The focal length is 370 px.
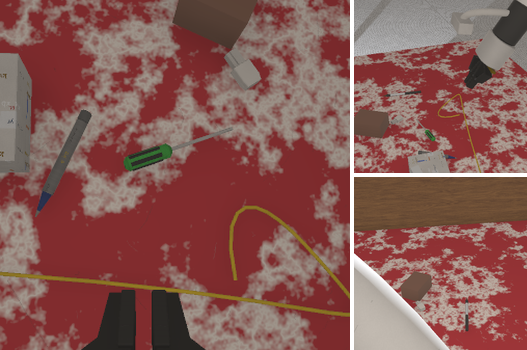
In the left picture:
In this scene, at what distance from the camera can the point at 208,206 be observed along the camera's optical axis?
1.056 feet

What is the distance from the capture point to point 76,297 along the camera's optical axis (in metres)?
0.291

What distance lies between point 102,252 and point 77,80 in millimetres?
152

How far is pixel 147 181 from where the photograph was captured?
1.038 feet

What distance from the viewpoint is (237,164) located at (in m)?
0.332

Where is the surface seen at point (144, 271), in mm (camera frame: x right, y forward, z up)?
(-25, 303, -80)

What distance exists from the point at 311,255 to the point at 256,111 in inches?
5.30

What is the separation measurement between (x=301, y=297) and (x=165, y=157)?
0.543ft

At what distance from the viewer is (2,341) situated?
276mm

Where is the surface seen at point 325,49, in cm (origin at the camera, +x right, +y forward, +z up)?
(14.2, 36.6, 12.0)

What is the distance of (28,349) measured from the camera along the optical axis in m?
0.278

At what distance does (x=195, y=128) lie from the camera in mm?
331

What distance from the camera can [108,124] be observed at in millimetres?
318

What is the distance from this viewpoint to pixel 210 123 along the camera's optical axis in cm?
33.5

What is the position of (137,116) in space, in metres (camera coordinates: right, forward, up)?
(-0.033, 0.324, 0.053)
